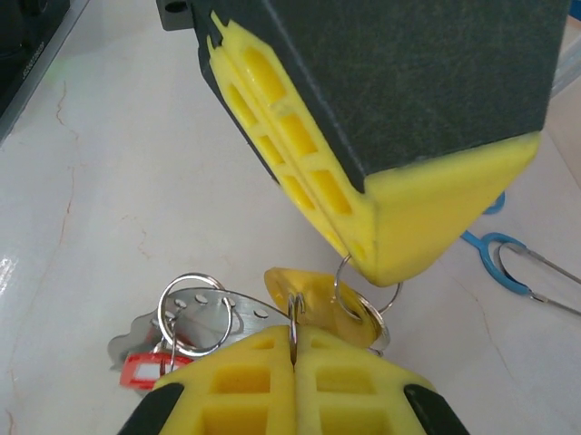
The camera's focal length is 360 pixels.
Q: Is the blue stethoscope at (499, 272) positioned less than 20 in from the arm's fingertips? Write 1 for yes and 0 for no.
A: 1
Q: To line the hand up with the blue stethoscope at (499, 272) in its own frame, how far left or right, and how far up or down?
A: right by 8.3 in / down by 5.5 in
